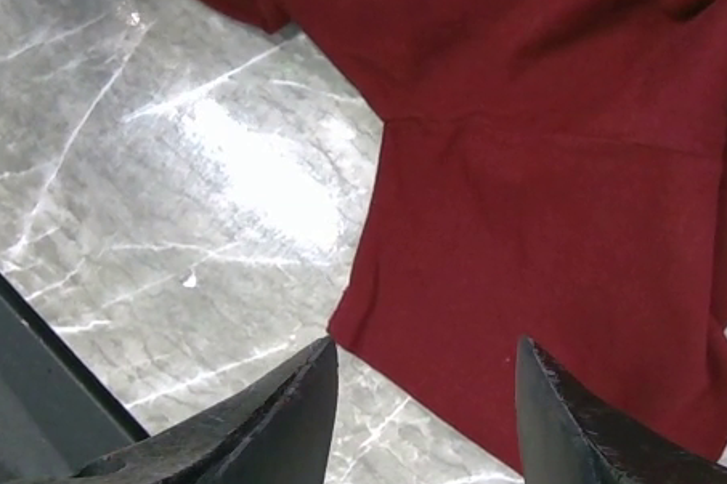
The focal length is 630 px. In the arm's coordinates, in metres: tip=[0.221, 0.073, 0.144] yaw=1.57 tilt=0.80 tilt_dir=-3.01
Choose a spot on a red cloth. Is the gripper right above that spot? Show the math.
Red cloth: pixel (628, 92)
Spot straight below the gripper: (479, 294)
Error right in the picture ≈ 0.062 m
Error up in the picture ≈ 0.086 m
Picture right, in the arm's axes = (cos(yaw), sin(yaw)) = (cos(1.57), sin(1.57)) = (0.001, 1.000)
Picture up, in the arm's axes = (-sin(yaw), cos(yaw)) = (-1.000, 0.001)
Move = error right × picture right + error up × picture up = 0.062 × (0.001, 1.000) + 0.086 × (-1.000, 0.001) = (-0.086, 0.062) m
Target = tip + move = (0.221, 0.073) + (-0.086, 0.062) = (0.135, 0.135) m
Distance to move = √((-0.086)² + 0.062²) = 0.106 m
Lined up (within 0.02 m)? 0.106 ≥ 0.02, so no
